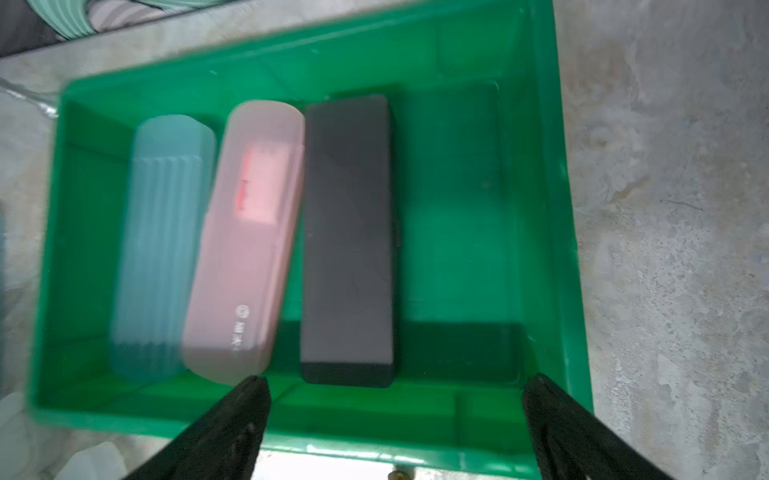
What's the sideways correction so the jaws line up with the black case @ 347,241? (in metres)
0.031 to the left
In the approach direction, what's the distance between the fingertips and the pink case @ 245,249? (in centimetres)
13.1
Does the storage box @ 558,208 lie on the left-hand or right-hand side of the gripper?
right
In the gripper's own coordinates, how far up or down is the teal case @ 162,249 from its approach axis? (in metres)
0.029 down
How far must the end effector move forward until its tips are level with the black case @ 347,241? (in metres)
0.109
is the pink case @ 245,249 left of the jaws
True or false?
true
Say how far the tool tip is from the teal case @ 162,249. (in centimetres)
25.6
